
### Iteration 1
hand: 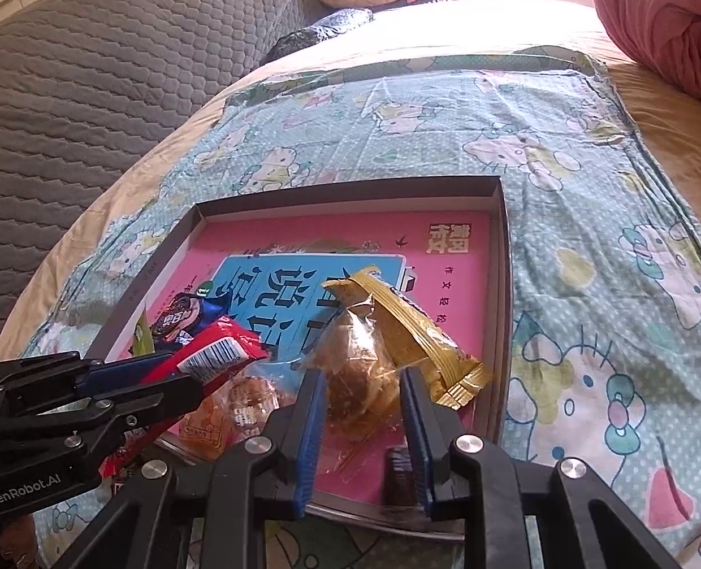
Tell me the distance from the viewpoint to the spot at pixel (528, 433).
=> 5.4 inches
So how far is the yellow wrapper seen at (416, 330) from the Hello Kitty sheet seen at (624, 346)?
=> 4.9 inches
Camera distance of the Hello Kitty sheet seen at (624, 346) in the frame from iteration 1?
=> 5.9 inches
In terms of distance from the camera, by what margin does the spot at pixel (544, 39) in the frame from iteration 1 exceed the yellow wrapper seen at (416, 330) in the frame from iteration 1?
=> 14.1 inches

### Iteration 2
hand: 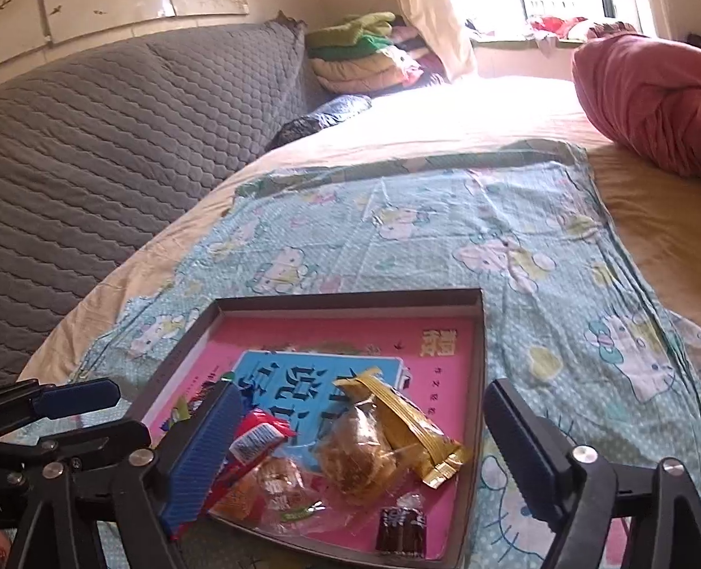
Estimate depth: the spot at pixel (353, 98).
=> 51.2 inches
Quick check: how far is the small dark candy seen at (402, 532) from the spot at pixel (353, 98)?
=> 57.8 inches
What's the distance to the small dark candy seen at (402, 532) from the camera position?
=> 5.7 inches
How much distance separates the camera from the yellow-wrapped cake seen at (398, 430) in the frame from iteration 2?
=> 7.8 inches
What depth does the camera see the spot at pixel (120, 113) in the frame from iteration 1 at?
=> 23.8 inches
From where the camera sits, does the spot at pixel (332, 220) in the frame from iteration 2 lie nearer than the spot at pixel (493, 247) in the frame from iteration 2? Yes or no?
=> No
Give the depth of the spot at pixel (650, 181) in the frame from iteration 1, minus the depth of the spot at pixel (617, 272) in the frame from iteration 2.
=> -2.5 inches
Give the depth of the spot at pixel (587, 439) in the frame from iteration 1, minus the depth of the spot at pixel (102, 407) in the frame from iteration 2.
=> -1.5 inches
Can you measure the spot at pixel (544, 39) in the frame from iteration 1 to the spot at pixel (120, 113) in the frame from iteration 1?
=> 37.8 inches
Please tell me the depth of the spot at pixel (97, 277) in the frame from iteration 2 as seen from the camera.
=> 24.2 inches
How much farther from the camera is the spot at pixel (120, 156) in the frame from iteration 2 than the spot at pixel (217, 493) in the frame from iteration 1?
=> 24.2 inches
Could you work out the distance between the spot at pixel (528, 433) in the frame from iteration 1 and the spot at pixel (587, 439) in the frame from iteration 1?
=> 1.3 inches
